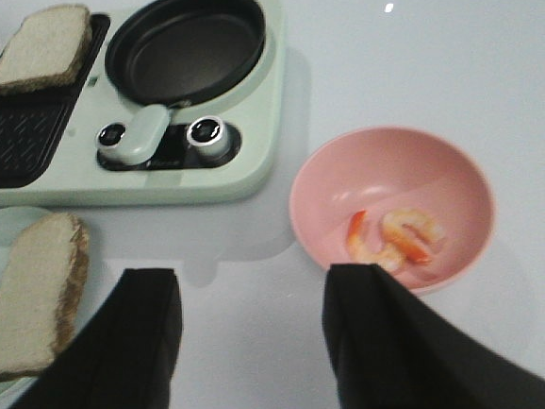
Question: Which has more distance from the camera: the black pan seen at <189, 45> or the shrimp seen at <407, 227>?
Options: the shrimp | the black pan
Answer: the black pan

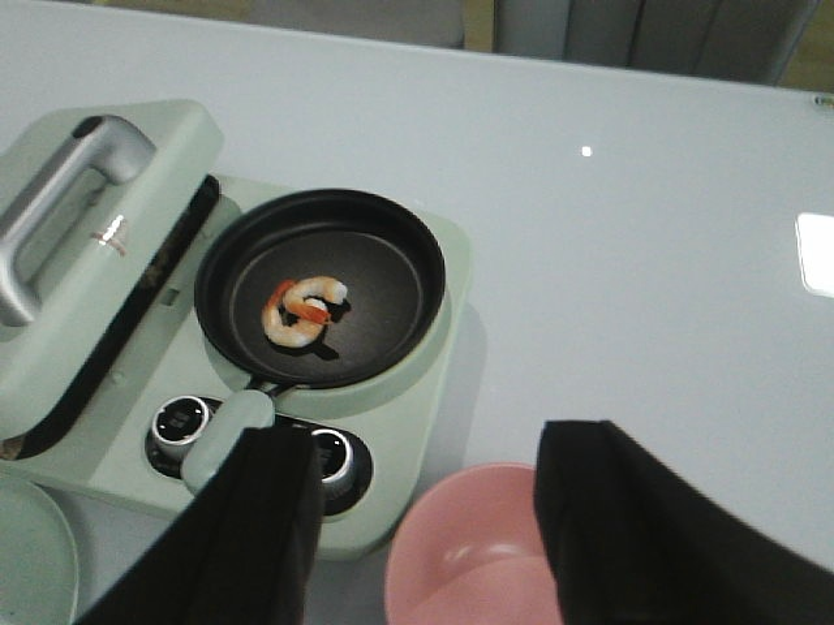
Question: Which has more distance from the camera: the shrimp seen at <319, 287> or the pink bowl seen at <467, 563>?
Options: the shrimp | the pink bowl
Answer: the shrimp

